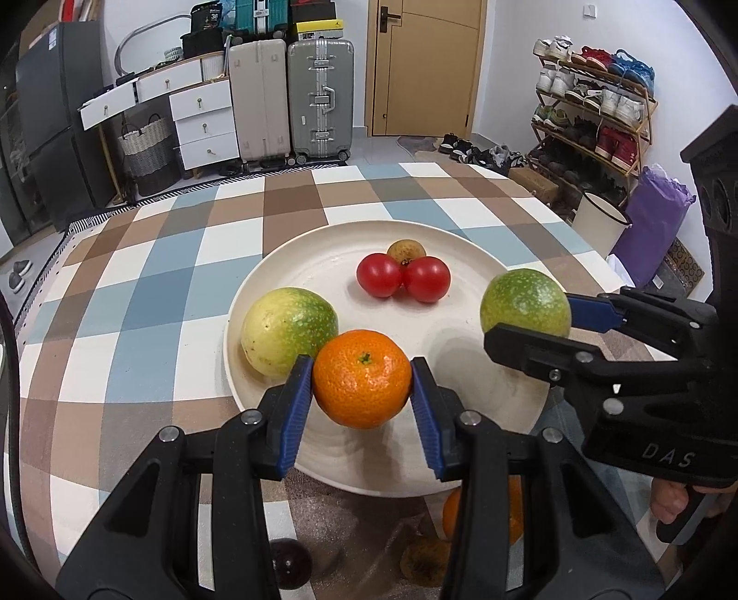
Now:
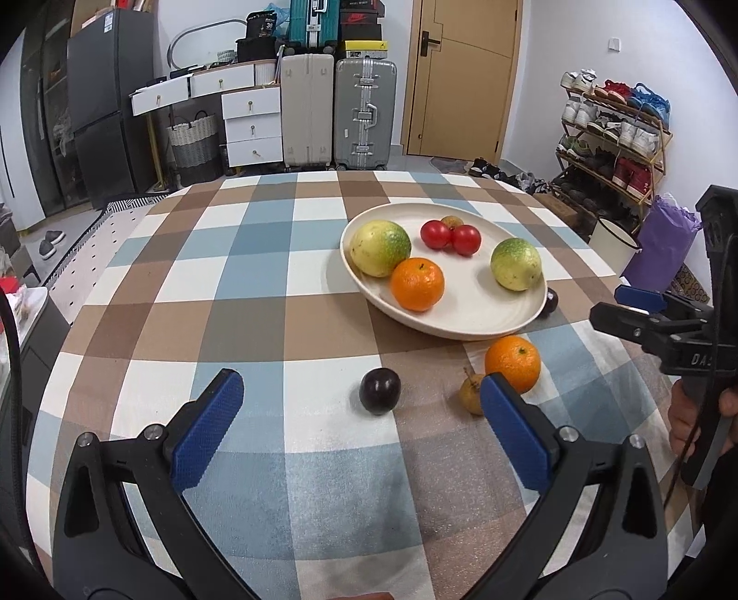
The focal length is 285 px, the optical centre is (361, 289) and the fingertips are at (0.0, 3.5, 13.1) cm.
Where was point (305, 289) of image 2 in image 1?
[196, 389]
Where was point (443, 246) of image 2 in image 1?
[392, 293]
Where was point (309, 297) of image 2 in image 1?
[200, 404]
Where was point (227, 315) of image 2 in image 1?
[116, 427]
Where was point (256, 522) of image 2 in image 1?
out of view
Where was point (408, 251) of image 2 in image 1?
[333, 331]
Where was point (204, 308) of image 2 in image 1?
[96, 414]
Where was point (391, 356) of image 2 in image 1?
[309, 504]
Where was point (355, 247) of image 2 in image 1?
[248, 350]
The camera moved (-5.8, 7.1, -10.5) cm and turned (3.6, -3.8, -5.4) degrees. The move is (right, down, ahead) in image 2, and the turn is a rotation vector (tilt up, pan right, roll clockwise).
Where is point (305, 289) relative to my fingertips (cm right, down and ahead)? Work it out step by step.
In image 1: (196, 389)
Lens distortion: too large to triangulate
Estimated depth: about 27.8 cm
Right of the camera = (x - centre x) * depth / focal length = (305 - 361) * 27.8 / 285 = -5.5 cm
Down from the camera = (y - centre y) * depth / focal length = (289 - 289) * 27.8 / 285 = 0.0 cm
From the fingertips = (right, down, depth) - fingertips = (-5.5, 0.0, 27.8) - (0.0, 3.5, 13.1) = (-5.5, -3.5, 14.7) cm
Between the fingers? no
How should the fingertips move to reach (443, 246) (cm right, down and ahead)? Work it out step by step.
In image 1: (392, 293)
Lens distortion: small
Without the rotation = (392, 293) rotated by (-3.6, 3.8, 5.4) degrees = (410, 315)
Shift in y = 315 - 246 = 69 px
Pixels from centre = 315 - 289 = 26 px
Depth = (focal length * move down - pixels from centre * move ahead) / shift = (285 * 7.1 - 26 * (-10.5)) / 69 = (2023.5 - (-273)) / 69 = 2296.5 / 69 = 33.3 cm
Right of the camera: about 10.0 cm
Down from the camera: about -5.2 cm
From the fingertips = (right, down, depth) - fingertips = (10.0, -5.2, 33.3) - (0.0, 3.5, 13.1) = (10.0, -8.7, 20.2) cm
Between the fingers? no
